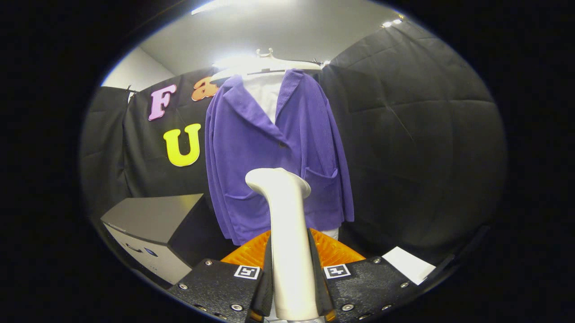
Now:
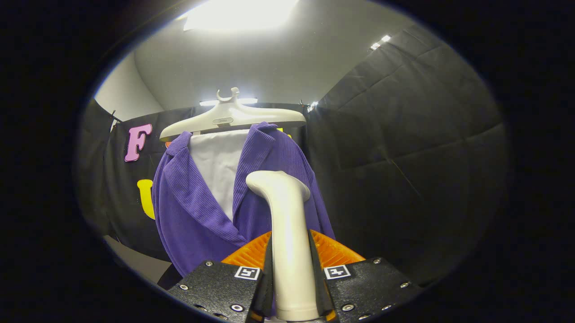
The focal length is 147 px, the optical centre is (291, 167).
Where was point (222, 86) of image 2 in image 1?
[235, 48]
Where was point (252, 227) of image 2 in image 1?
[288, 126]
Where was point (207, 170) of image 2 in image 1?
[257, 94]
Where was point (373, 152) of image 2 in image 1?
[376, 101]
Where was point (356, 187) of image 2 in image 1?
[361, 129]
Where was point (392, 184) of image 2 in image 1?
[389, 126]
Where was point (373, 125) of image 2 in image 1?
[376, 81]
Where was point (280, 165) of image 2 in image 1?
[306, 92]
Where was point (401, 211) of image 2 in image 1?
[396, 149]
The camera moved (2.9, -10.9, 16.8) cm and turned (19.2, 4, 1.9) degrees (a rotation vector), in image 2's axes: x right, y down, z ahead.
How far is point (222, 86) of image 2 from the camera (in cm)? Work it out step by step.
Match in image 1: (235, 48)
Lens distortion: too large to triangulate
Estimated depth ≈ 200.5 cm
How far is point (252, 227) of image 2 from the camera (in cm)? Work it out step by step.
Match in image 1: (288, 126)
Lens distortion: too large to triangulate
Estimated depth ≈ 22.4 cm
